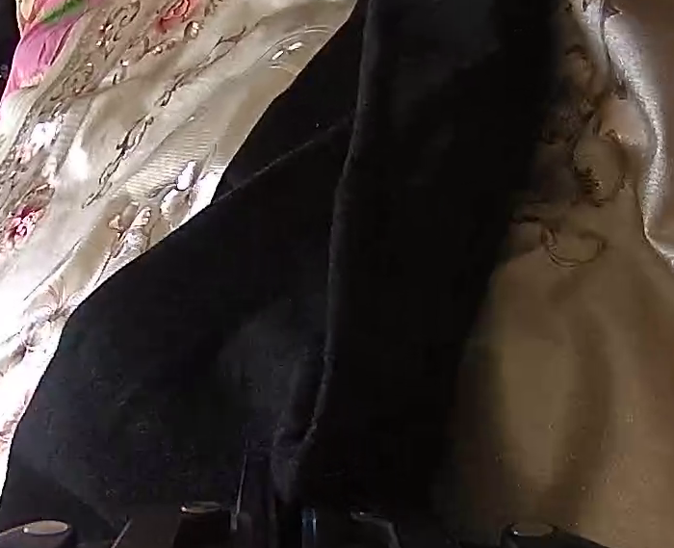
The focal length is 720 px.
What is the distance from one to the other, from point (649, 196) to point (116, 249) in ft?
1.028

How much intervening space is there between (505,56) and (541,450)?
12.3 centimetres

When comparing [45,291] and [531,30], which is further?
[45,291]

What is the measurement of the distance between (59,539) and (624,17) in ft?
0.661

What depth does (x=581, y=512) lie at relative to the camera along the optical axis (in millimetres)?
139

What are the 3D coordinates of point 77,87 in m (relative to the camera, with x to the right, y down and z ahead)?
(-0.277, -0.205, 0.724)

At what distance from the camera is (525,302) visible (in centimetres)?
19.0

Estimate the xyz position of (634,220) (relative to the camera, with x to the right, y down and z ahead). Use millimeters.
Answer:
(81, -15, 184)

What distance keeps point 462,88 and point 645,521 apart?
0.133 metres

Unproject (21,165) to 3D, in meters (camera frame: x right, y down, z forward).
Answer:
(-0.338, -0.121, 0.718)

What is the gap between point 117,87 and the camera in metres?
0.640

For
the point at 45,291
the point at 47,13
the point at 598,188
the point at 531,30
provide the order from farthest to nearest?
the point at 47,13
the point at 45,291
the point at 531,30
the point at 598,188

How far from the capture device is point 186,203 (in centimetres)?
37.2

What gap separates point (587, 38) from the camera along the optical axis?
217mm

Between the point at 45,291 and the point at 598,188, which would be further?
the point at 45,291

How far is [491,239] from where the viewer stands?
7.87 inches

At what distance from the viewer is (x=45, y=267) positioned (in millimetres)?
487

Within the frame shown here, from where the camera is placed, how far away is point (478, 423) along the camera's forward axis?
16.9 cm

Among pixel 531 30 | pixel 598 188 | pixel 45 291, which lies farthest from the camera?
pixel 45 291

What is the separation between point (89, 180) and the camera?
565 millimetres

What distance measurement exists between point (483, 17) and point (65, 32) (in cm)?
76.7

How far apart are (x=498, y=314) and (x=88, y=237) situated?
33.0 centimetres
